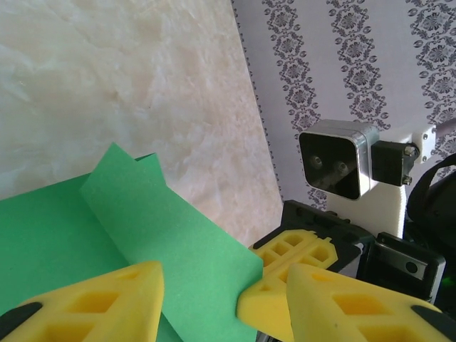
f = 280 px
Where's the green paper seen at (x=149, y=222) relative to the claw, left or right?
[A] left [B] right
[A]
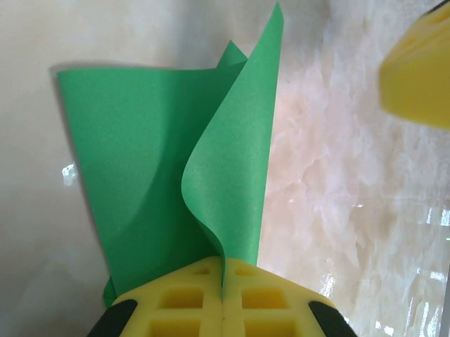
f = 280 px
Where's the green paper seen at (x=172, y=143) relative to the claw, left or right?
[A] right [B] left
[B]
